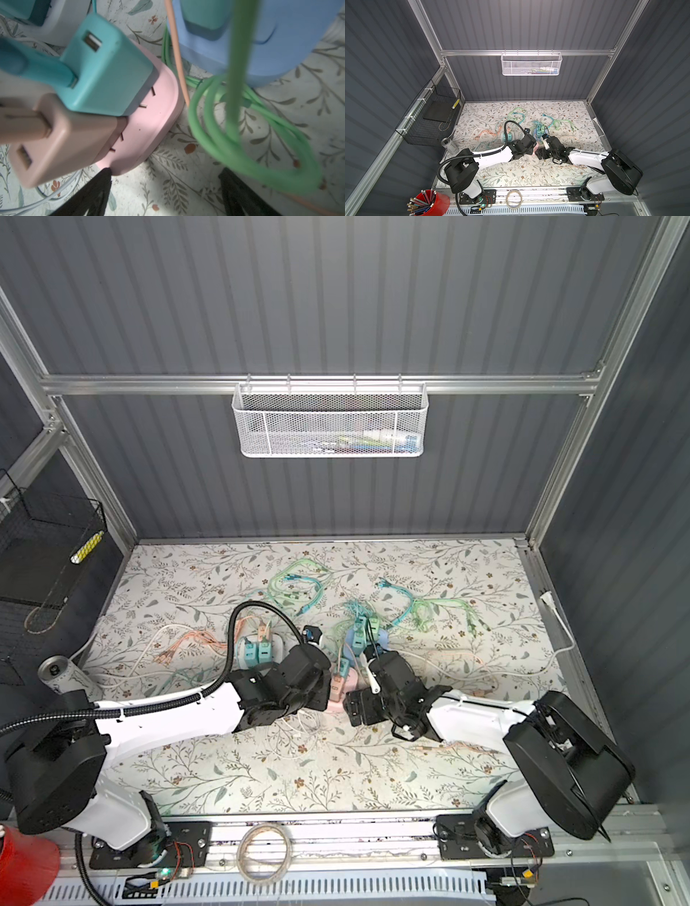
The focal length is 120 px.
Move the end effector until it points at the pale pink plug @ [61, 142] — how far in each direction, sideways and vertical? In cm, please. left by 4.6, then up by 5.0
